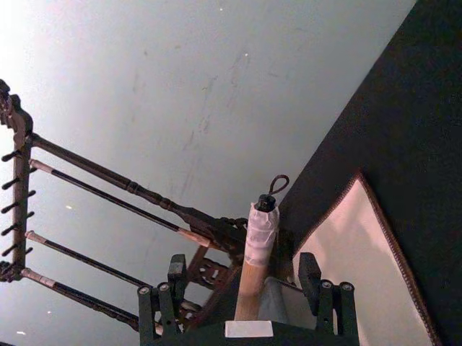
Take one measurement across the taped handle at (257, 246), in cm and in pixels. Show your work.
True size ≈ 1.3 cm
Edges: (245, 244), (271, 250)
Size in the image = √((271 − 245)² + (250 − 244)²) = 27 px
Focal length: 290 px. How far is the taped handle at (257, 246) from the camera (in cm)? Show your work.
Depth = focal length × true size ÷ size in the image = 290 × 1.3 ÷ 27 = 14.0 cm
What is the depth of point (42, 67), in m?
0.433
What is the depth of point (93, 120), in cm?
46.7
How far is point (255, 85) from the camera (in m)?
0.400
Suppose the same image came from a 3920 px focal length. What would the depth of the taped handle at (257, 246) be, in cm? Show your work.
Depth = focal length × true size ÷ size in the image = 3920 × 1.3 ÷ 27 = 188.7 cm
